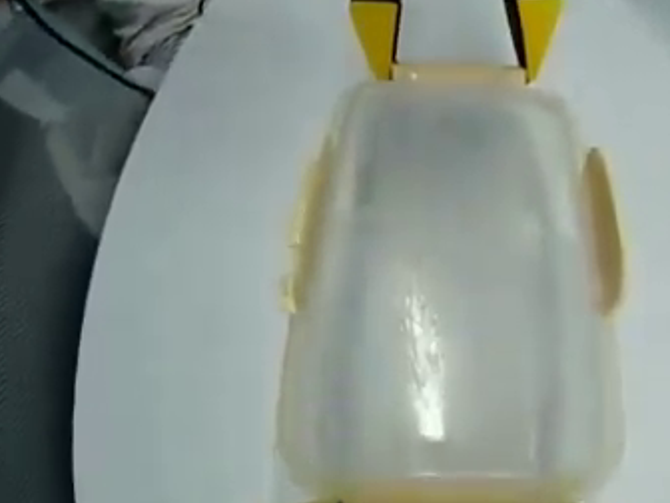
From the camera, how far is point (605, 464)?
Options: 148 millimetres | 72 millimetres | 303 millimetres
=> 148 millimetres
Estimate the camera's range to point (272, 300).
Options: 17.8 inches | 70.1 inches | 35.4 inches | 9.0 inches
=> 9.0 inches
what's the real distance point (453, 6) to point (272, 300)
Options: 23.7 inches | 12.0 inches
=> 12.0 inches
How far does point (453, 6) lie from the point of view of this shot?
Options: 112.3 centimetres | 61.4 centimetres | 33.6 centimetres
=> 33.6 centimetres
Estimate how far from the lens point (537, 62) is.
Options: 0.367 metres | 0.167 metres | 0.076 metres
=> 0.167 metres
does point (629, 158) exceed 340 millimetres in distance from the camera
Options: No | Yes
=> No
